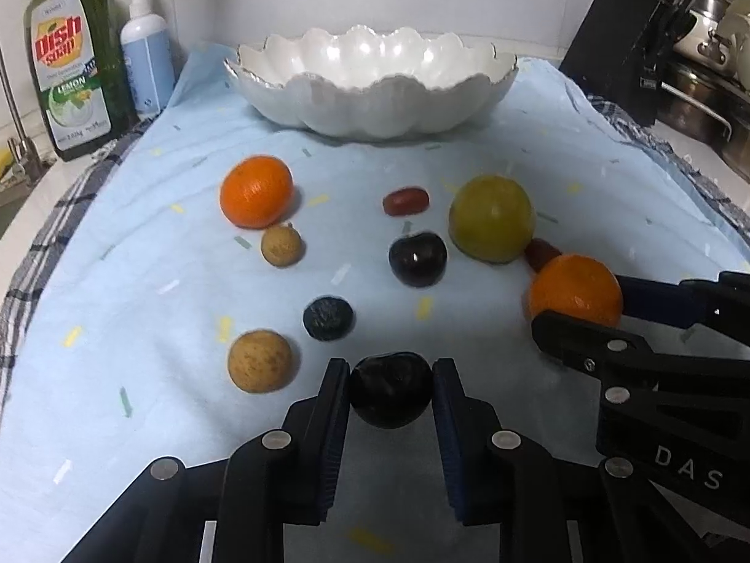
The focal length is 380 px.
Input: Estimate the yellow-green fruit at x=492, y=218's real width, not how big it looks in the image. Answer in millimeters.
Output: 47 mm
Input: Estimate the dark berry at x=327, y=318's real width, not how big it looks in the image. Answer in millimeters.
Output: 23 mm
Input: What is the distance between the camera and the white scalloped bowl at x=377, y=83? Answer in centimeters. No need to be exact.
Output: 23 cm
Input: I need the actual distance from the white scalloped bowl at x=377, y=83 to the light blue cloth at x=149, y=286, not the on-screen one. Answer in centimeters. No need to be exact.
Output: 19 cm
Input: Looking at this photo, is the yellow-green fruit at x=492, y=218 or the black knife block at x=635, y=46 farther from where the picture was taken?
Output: the black knife block
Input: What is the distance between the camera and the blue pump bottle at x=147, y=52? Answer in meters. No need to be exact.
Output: 0.30 m
